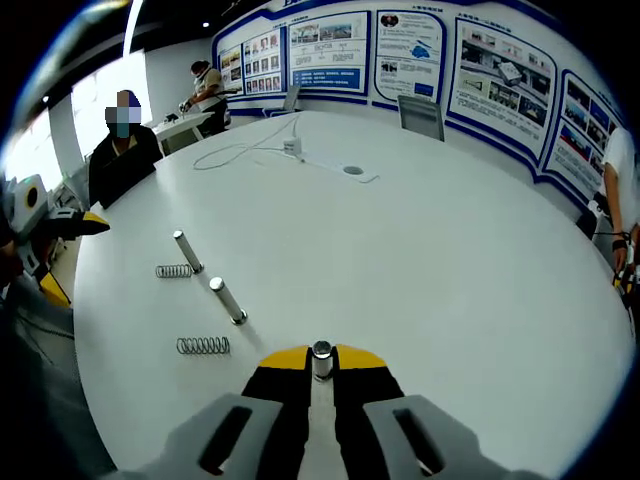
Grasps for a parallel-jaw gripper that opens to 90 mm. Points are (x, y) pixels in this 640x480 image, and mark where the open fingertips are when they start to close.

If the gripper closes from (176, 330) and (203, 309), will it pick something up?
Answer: No

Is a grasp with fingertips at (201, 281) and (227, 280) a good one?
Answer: No

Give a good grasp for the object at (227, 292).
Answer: [[213, 313], [244, 292]]

